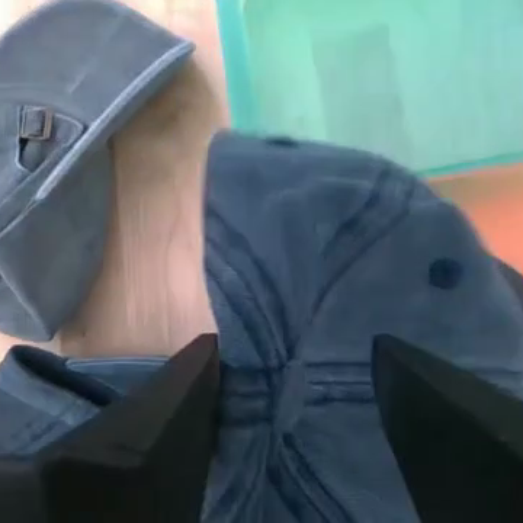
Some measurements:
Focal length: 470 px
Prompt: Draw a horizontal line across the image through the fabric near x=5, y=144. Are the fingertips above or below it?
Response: below

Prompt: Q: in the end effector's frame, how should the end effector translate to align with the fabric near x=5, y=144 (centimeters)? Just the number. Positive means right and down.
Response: (-17.2, -2.6)

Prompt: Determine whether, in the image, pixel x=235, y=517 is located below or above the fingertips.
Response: below

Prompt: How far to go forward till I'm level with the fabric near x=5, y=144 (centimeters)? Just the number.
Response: 22.4

